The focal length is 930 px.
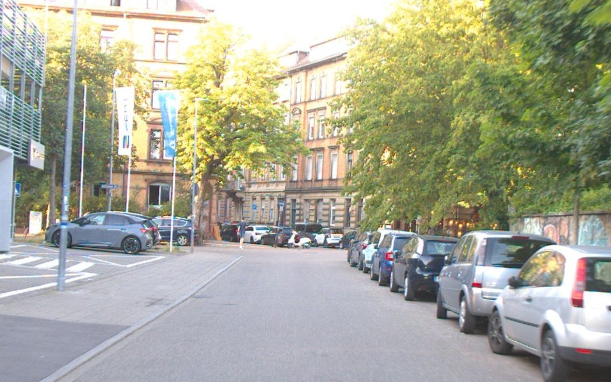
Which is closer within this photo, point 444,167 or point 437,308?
point 437,308

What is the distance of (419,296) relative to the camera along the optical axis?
22.8 metres

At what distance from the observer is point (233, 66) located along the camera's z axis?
182ft

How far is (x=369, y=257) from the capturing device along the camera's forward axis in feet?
109

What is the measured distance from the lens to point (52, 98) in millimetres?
41870

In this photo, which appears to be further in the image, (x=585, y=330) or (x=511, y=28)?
(x=511, y=28)

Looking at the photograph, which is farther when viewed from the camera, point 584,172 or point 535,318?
point 584,172

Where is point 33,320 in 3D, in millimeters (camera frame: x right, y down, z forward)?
(-4001, 1807, 13626)

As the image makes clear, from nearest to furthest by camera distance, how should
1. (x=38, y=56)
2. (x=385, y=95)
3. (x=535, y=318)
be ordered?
(x=535, y=318)
(x=385, y=95)
(x=38, y=56)

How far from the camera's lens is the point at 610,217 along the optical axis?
22.4 metres

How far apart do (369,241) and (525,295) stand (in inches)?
864

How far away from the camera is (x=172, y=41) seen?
6903cm

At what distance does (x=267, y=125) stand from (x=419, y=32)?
26704 mm

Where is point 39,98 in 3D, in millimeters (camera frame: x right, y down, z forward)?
(-12022, -3975, 42246)

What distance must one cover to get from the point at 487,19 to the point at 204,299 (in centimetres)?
804

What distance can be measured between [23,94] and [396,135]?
18.6 metres

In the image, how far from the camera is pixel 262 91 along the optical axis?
186 ft

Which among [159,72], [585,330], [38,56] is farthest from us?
[159,72]

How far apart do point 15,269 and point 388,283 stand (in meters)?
10.3

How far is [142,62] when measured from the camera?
6858 centimetres

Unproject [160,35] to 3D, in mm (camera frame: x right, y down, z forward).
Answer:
(-10707, -10923, 69147)

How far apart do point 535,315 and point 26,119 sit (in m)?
33.5

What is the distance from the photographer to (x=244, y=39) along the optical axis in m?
58.6
